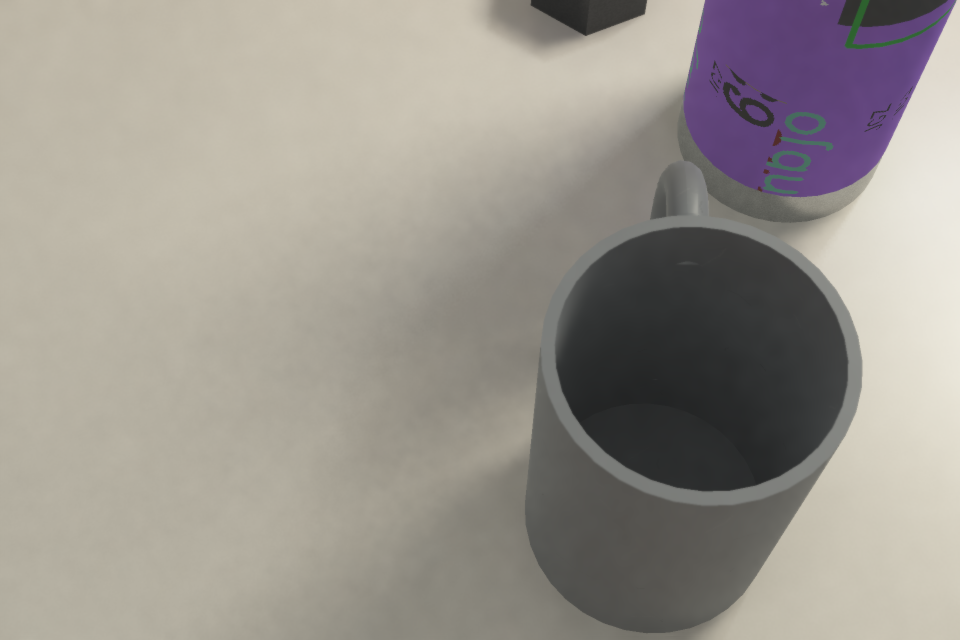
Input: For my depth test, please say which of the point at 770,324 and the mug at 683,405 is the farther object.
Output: The mug at 683,405 is the farther one.
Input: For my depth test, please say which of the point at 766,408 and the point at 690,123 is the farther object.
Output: The point at 690,123 is the farther one.
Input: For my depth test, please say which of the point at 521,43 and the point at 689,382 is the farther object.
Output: The point at 521,43 is the farther one.
